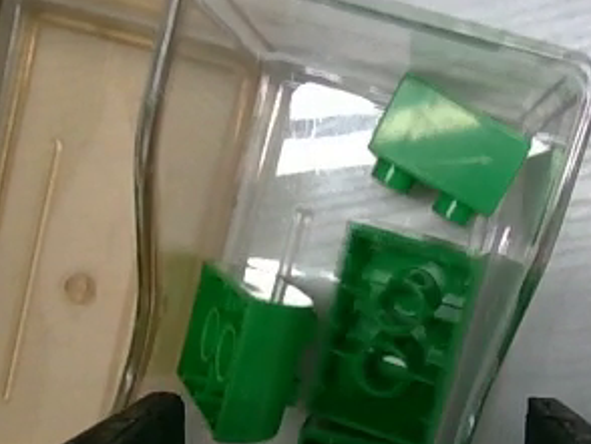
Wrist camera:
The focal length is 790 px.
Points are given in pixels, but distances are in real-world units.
Operator: If I drew a straight line from the point at (85, 318) to the point at (388, 248), how long would it be? Tell me briefly.
Robot: Roughly 10.0 centimeters.
Operator: Given the point at (388, 248) and the point at (85, 318), return the one farther from the camera. Tell me briefly.
Robot: Farther: the point at (85, 318)
Operator: How far does the point at (511, 139) sit from the point at (352, 23)? Tell me briefly.
Robot: roughly 4.3 centimeters
